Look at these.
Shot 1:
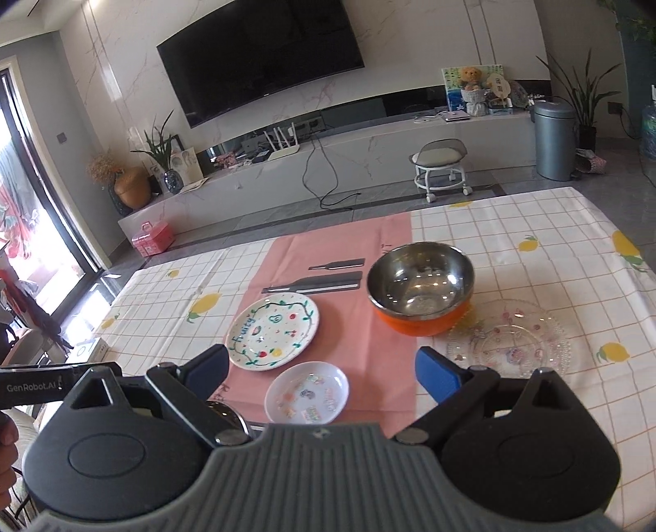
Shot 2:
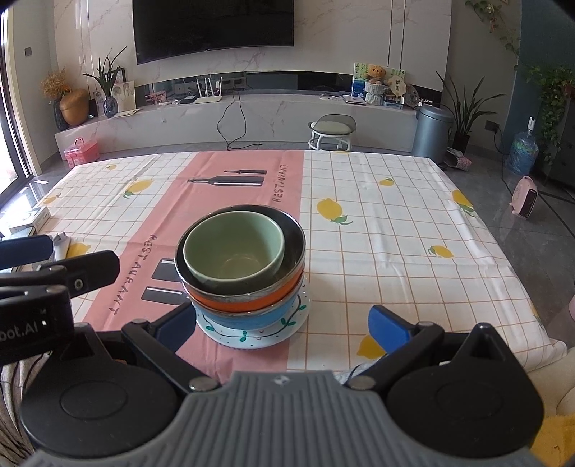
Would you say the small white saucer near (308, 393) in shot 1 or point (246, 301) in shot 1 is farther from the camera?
point (246, 301) in shot 1
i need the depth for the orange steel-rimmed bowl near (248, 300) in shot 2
22.1 cm
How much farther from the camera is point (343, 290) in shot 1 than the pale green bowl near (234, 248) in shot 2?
17.9 cm
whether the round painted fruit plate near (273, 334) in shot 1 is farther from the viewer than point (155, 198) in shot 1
no
